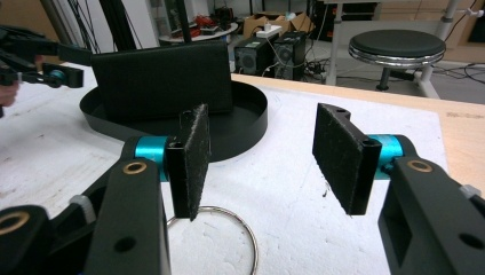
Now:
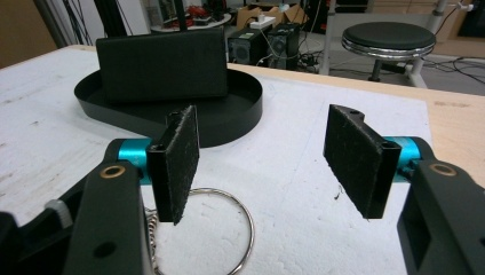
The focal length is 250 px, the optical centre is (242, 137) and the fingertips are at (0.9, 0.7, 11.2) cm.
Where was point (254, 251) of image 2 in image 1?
out of view
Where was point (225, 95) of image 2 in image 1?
[231, 109]
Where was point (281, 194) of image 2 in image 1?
[287, 213]
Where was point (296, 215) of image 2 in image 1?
[302, 237]
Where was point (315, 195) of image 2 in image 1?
[321, 214]
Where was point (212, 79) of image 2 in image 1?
[216, 92]
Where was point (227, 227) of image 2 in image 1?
[229, 248]
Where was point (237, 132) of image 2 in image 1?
[241, 146]
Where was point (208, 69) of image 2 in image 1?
[212, 82]
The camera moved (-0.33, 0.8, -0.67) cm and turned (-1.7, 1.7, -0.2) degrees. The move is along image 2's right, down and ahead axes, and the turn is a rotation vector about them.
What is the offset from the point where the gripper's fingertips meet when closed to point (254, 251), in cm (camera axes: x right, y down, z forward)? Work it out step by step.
Match in image 1: out of view, so can't triangulate
Depth by eye ~ 18.6 cm
Right of the camera = (x - centre x) * depth / focal length = (254 - 242) * 18.6 / 250 = 0.9 cm
Down from the camera = (y - centre y) * depth / focal length = (251 - 137) * 18.6 / 250 = 8.5 cm
From the fingertips = (right, down, depth) - fingertips = (0.9, 8.5, 18.6) - (0.9, 0.7, 11.2) = (0.0, 7.8, 7.4) cm
Between the fingers? no
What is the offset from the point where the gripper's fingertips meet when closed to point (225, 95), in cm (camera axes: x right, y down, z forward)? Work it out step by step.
Match in image 1: (231, 109)
Lens distortion: small
With the camera's turn undone = (231, 109) rotated by (1.7, -1.7, 0.2) degrees = (224, 101)
Shift in y = 101 - 95 = 6 px, too small to triangulate
Depth by eye ~ 36.5 cm
Right of the camera = (x - centre x) * depth / focal length = (225 - 242) * 36.5 / 250 = -2.5 cm
Down from the camera = (y - centre y) * depth / focal length = (95 - 137) * 36.5 / 250 = -6.1 cm
From the fingertips = (right, down, depth) - fingertips = (-2.5, -6.1, 36.5) - (0.9, 0.7, 11.2) = (-3.4, -6.8, 25.3) cm
Between the fingers? no
